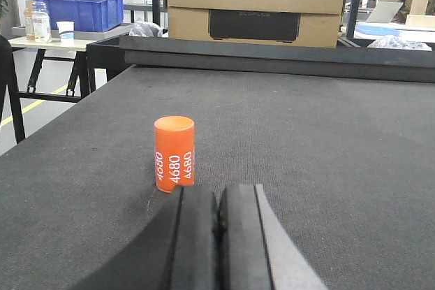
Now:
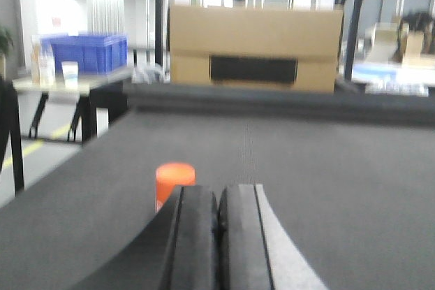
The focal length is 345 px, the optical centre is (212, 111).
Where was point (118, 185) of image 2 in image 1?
[117, 136]
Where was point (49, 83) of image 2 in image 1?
[45, 40]
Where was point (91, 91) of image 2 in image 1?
[88, 46]
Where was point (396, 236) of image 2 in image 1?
[393, 184]
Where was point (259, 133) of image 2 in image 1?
[259, 88]
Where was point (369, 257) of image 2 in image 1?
[366, 202]
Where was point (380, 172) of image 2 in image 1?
[380, 125]
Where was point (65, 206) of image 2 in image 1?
[64, 155]
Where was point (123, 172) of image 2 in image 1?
[122, 125]
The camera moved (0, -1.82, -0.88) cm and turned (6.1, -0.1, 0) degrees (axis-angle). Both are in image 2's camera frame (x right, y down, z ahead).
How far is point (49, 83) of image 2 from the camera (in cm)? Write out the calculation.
Match in image 1: (45, 40)
Lens distortion: small
Without the rotation = (45, 40) rotated by (-6.1, 0.1, 0) degrees = (48, 78)
Parallax in y = 78 - 83 = -5 px, too small to triangulate
Depth ≈ 142.3 cm
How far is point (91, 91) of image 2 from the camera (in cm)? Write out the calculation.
Match in image 1: (88, 46)
Lens distortion: small
Without the rotation = (88, 46) rotated by (-6.1, 0.1, 0) degrees = (90, 83)
Parallax in y = 83 - 91 = -8 px, too small to triangulate
Depth ≈ 135.9 cm
